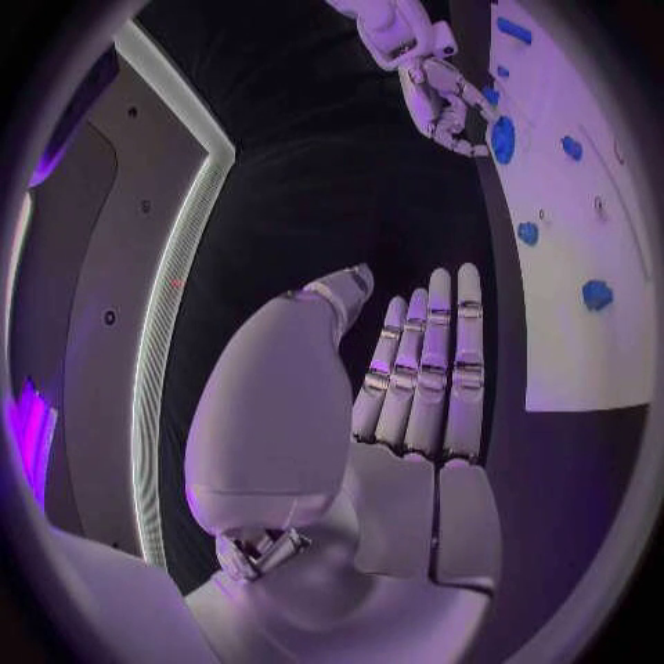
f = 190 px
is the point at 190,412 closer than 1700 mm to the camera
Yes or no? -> Yes.
